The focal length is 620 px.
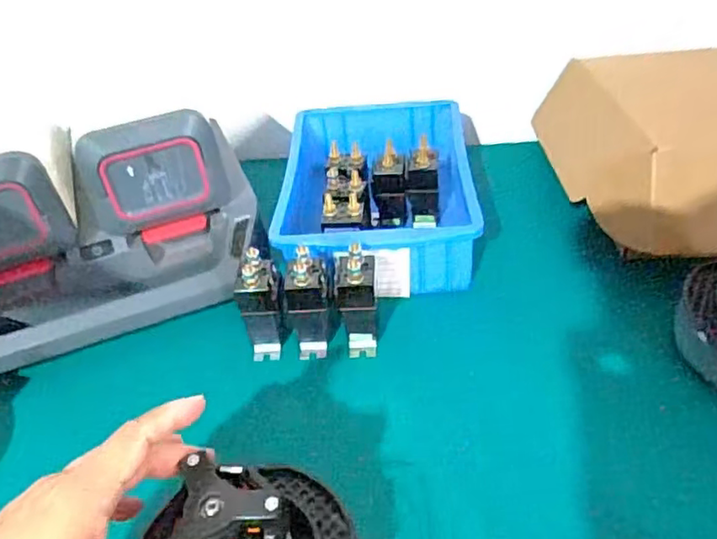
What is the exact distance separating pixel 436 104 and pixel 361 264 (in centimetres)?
27.2

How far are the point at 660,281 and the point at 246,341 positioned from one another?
1.113 feet

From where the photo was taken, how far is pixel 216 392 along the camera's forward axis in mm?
493

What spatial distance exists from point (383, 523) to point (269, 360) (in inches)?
6.76

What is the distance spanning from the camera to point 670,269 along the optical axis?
49.2 cm

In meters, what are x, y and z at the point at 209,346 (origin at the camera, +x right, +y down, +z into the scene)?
(-0.127, 0.065, 0.522)

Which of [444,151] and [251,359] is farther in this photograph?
[444,151]

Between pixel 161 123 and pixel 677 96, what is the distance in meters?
0.458

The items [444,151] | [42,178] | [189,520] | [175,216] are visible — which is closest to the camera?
[189,520]

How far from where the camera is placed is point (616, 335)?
0.480 m

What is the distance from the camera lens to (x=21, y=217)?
18.73 inches

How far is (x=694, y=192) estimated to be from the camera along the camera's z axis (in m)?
0.489

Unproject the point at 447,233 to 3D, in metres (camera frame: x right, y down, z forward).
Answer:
(0.073, -0.030, 0.509)

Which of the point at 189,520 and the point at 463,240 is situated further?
the point at 463,240

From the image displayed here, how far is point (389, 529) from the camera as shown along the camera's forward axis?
389 mm

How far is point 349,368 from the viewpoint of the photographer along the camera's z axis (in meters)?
0.495

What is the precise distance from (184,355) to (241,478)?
224mm

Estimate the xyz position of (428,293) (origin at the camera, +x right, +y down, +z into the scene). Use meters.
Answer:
(0.062, 0.021, 0.547)

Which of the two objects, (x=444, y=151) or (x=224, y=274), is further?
(x=444, y=151)

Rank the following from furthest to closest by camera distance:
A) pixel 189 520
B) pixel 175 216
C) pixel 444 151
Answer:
pixel 444 151 > pixel 175 216 > pixel 189 520

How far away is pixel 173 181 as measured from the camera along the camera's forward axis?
0.510 meters

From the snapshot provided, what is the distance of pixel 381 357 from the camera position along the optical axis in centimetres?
49.8

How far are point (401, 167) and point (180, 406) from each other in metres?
0.353
